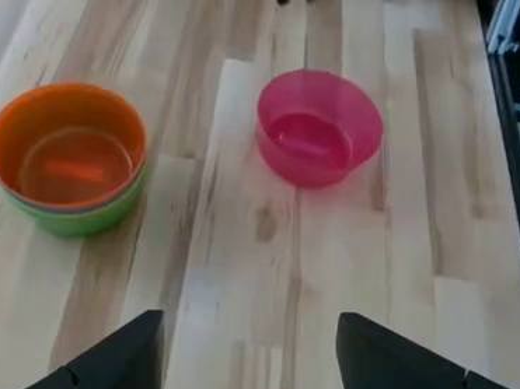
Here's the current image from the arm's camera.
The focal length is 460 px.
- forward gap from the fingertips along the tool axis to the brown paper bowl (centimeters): Not in frame.
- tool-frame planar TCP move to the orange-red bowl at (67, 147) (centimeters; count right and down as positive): -14.0, -1.0
